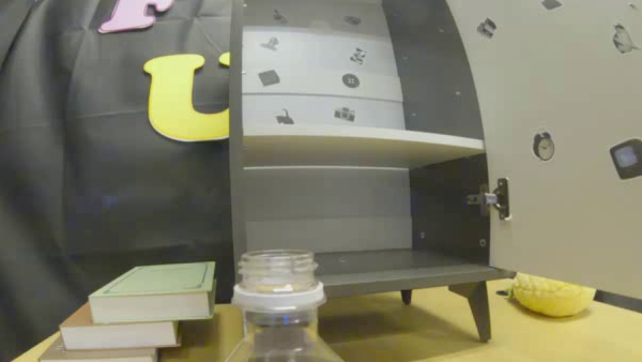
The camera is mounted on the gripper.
Query: Need to know if the surface at (142, 314) is further from the camera than the cabinet at (345, 118).
Result: no
Query: How far off is the surface at (108, 36) from whoever took this picture?
Result: 848 mm
Query: the depth at the surface at (59, 101)?
Result: 747 mm
Query: Tell me how far into the scene the surface at (15, 319) sits, measured from the camera.
Result: 572 mm
Query: I'd like the distance from the camera to the surface at (66, 62).
Result: 779 mm
